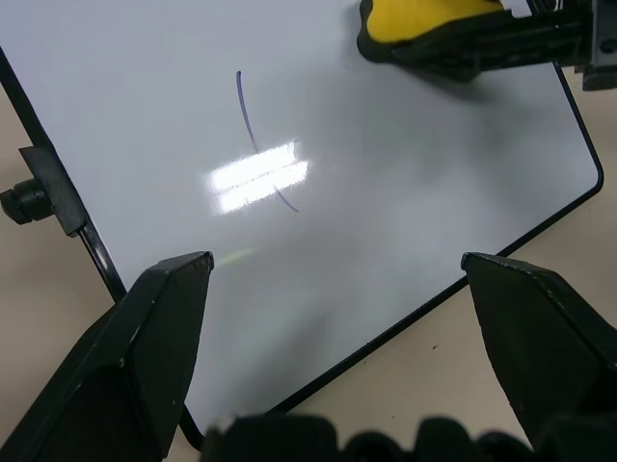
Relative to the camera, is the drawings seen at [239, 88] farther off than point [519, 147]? no
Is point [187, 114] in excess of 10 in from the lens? no
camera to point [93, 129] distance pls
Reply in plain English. Point [93, 129] sits 0.141 m from the camera.
